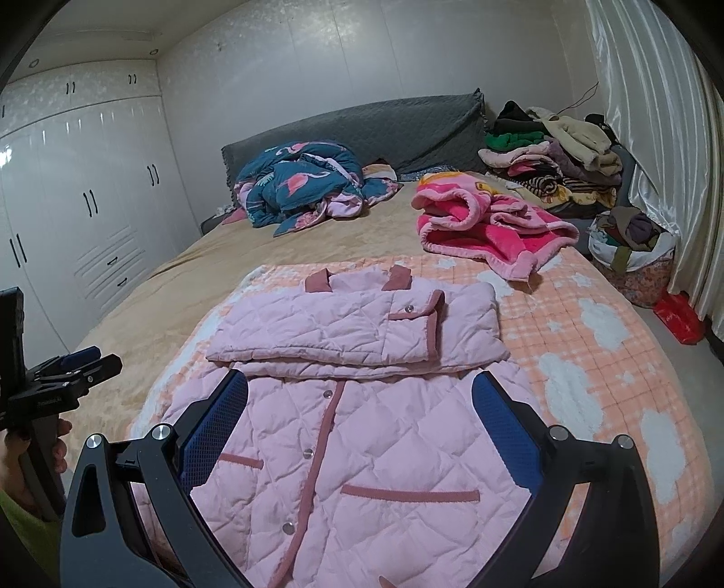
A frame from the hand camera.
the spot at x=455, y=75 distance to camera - 155 centimeters
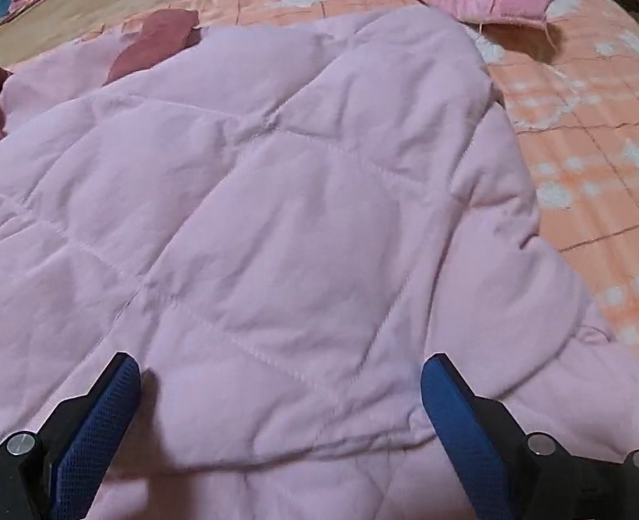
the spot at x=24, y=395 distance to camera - 10 centimeters
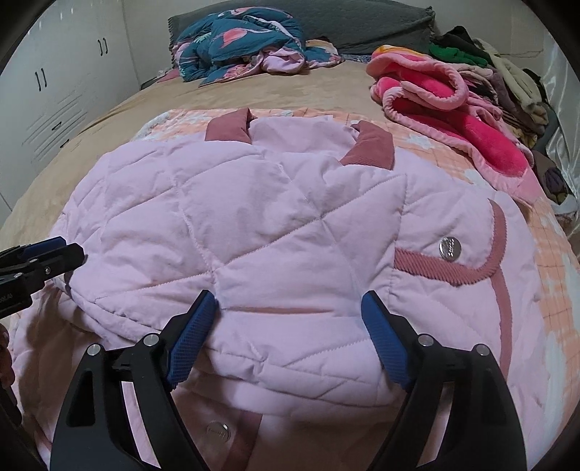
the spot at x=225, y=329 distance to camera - 10 centimeters
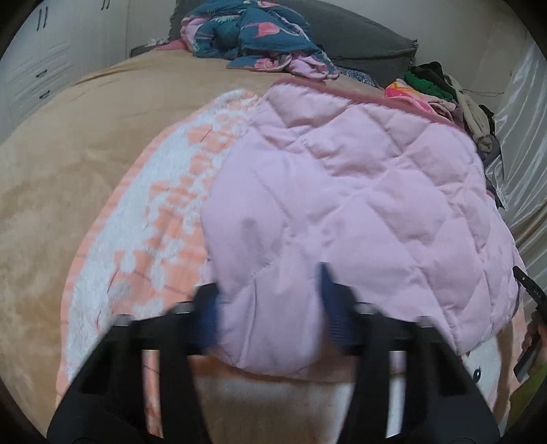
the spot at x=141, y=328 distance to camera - 7 centimeters
